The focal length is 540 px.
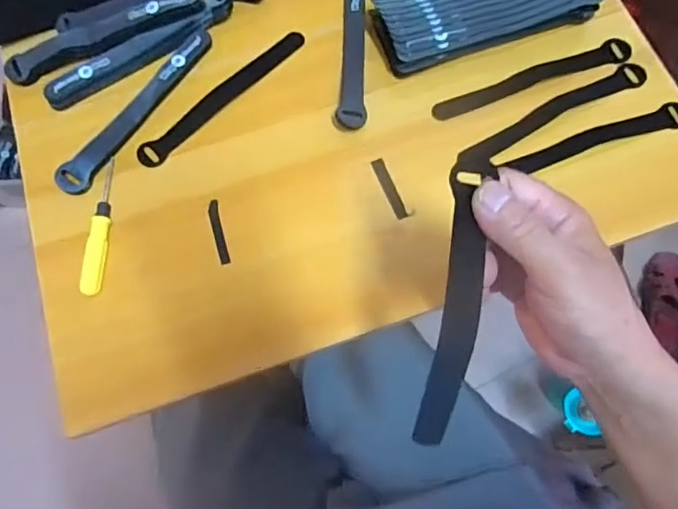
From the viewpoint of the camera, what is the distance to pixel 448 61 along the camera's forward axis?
0.51 metres

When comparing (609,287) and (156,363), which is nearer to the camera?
(609,287)

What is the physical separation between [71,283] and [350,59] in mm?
325

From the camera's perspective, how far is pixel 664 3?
900 millimetres

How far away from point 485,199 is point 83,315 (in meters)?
0.34

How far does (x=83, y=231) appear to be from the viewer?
1.527ft

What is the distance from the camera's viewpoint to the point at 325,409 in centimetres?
54.3

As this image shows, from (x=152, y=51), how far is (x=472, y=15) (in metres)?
0.30

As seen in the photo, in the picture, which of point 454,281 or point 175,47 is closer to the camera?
point 454,281

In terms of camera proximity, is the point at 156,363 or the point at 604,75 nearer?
the point at 156,363

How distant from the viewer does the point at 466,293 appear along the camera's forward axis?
0.28 meters

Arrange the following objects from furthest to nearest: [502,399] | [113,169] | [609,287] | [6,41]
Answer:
[502,399] → [6,41] → [113,169] → [609,287]

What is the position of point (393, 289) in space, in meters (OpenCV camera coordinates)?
(0.044, 0.028, 0.434)

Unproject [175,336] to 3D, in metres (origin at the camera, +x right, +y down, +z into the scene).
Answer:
(-0.136, 0.068, 0.447)

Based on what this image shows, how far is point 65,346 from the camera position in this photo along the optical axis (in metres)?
0.43

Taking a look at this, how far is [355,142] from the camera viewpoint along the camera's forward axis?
0.49 metres

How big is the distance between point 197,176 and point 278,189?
0.08 metres

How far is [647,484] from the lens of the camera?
0.987 ft

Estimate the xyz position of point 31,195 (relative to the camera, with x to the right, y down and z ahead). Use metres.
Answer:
(-0.276, -0.053, 0.483)

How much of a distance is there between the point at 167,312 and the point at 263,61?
259mm

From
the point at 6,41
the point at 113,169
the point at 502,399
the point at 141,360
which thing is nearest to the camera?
the point at 141,360

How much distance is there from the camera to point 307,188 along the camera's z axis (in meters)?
0.48

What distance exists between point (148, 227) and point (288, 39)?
0.754ft
